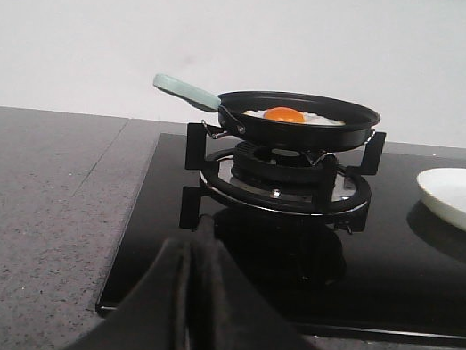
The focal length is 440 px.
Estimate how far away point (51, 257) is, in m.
0.306
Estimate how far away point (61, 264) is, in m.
0.299
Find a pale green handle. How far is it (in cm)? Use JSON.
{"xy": [184, 92], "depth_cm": 35.7}
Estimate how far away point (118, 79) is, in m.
0.705
